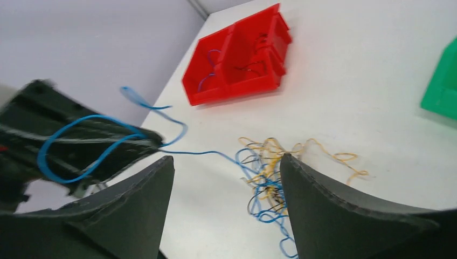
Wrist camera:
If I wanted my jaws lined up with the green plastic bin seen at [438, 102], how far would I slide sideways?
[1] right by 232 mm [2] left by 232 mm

[1] right by 232 mm

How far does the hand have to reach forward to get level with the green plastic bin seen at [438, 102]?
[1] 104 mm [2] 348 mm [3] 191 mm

[1] 104 mm

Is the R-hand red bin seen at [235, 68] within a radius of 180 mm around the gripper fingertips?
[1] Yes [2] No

[2] No

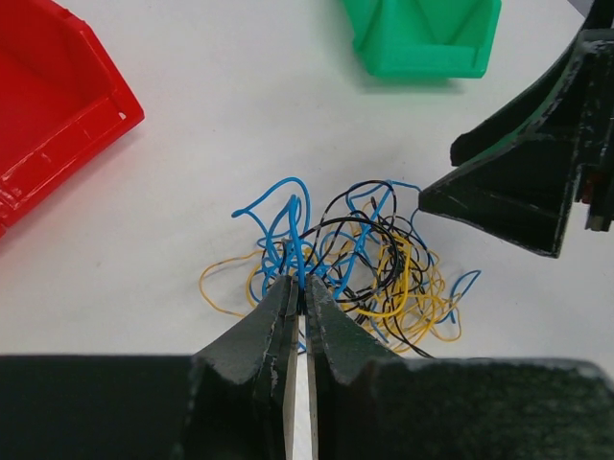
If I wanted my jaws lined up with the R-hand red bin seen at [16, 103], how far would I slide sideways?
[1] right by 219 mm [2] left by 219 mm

[2] left by 219 mm

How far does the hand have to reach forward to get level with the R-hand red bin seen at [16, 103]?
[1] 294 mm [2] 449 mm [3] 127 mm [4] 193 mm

[4] 193 mm

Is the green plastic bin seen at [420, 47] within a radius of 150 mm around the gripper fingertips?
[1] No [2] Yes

[1] No

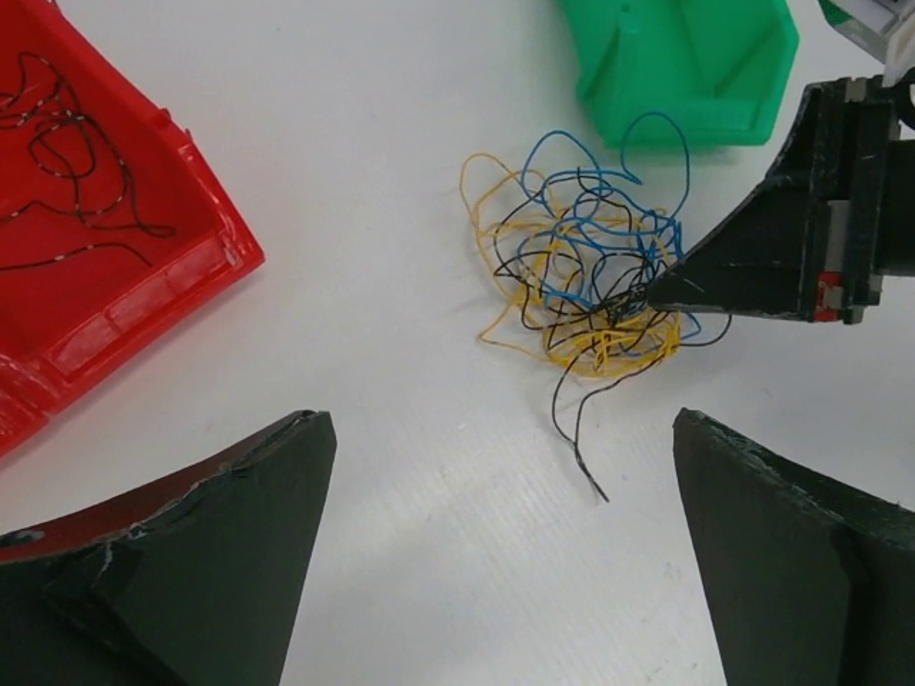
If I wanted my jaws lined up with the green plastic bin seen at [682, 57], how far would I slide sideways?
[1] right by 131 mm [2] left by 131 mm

[1] right by 131 mm

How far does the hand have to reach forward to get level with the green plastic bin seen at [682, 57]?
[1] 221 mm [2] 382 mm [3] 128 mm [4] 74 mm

[2] 382 mm

